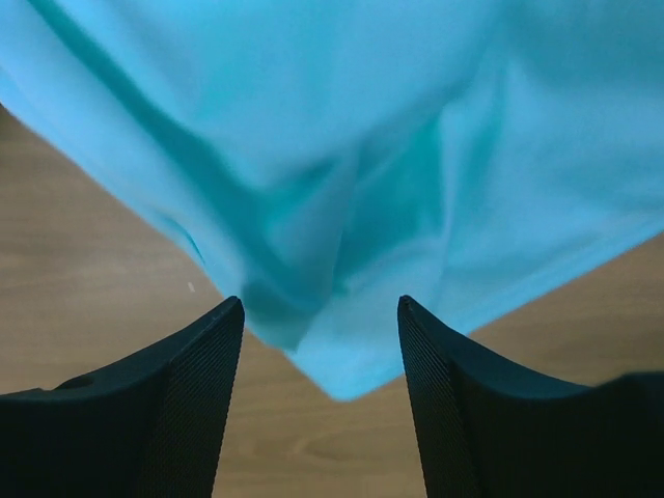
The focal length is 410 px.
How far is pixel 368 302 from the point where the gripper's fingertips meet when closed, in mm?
63

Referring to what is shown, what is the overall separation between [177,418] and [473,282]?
0.169 metres

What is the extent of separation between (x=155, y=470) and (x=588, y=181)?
210mm

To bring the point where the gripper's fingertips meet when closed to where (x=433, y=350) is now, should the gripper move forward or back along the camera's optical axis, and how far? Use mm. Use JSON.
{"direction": "back", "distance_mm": 54}

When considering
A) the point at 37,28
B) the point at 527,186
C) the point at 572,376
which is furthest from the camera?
the point at 572,376

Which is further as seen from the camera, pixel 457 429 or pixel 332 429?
pixel 332 429

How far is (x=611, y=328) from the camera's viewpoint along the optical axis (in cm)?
23.7

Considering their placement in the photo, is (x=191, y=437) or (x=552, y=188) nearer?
(x=191, y=437)

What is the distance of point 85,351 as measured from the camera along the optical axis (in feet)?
0.766

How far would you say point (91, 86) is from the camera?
5.54 inches

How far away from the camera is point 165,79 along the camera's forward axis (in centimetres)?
14.3

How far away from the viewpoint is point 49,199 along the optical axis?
0.201 m

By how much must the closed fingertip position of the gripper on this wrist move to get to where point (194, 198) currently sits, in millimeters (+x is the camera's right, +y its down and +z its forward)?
(-48, -40, 6)

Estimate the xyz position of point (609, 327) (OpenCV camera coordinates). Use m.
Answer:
(0.161, 0.045, 0.236)

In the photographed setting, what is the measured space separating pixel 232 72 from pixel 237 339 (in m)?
0.094

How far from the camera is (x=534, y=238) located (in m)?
0.207

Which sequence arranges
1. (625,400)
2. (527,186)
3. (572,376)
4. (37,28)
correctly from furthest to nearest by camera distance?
1. (572,376)
2. (527,186)
3. (37,28)
4. (625,400)

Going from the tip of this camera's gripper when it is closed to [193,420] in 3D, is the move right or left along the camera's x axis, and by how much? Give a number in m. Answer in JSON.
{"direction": "left", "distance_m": 0.027}

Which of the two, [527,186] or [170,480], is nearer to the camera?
[170,480]

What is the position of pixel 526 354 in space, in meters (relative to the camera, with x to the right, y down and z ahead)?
(0.115, 0.062, 0.242)

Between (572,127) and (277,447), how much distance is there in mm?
248

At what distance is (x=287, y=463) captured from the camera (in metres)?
0.269

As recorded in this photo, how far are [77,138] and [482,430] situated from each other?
0.157 metres

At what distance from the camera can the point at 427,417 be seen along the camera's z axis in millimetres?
101

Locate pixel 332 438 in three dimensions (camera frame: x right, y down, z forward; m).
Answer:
(-0.002, 0.121, 0.262)

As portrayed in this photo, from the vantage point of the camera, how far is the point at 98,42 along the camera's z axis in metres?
0.137

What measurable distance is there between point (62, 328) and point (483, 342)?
9.53 inches
